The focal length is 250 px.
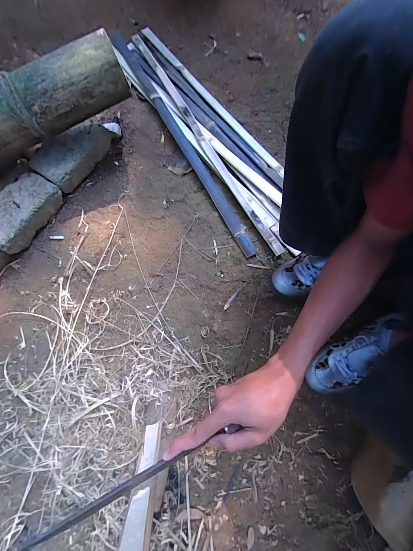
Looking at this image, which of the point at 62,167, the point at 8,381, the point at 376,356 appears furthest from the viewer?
the point at 62,167

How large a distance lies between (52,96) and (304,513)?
0.999 m

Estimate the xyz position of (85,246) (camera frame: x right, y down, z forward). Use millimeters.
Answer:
(-322, -76, 651)

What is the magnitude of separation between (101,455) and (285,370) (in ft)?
1.485

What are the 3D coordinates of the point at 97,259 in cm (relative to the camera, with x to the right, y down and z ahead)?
(-28.9, -4.1, 64.9)

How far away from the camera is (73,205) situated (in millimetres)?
681

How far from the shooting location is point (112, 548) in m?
0.474

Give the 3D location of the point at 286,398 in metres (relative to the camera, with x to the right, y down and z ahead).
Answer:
(0.096, 0.147, 0.294)

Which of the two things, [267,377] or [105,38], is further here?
[105,38]

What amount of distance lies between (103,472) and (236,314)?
434 millimetres

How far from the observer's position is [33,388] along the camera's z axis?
546 mm

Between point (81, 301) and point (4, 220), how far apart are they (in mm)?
265

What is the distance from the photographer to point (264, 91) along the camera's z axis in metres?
0.808

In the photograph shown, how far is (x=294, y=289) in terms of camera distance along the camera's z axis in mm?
557

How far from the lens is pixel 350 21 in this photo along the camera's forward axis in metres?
0.224

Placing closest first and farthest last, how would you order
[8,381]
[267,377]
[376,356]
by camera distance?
[267,377] < [376,356] < [8,381]

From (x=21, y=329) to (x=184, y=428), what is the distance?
0.456 m

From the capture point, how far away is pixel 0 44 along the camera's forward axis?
2.674 feet

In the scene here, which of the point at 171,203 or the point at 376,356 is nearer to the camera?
the point at 376,356

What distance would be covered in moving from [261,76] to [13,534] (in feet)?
4.430

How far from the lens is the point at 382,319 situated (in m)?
0.531

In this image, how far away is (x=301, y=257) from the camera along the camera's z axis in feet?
1.967
